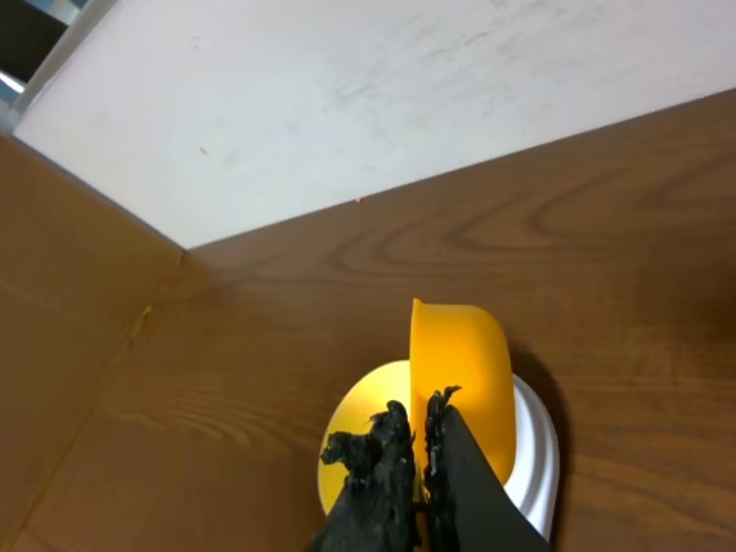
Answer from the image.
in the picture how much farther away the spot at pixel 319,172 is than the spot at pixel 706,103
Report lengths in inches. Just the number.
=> 11
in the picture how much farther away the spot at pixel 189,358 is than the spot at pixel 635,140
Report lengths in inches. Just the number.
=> 14
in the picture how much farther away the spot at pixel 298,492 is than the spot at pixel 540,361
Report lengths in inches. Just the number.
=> 4
